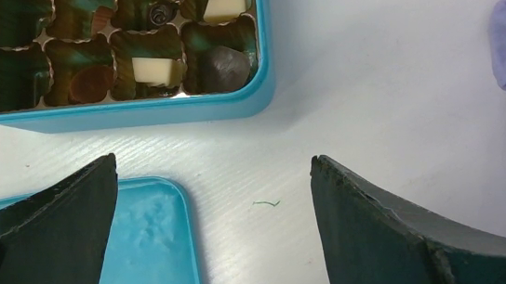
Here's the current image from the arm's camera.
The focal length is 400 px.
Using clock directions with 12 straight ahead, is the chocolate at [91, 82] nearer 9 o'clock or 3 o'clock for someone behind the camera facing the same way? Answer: 9 o'clock
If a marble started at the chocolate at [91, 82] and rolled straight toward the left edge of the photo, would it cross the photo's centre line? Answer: no
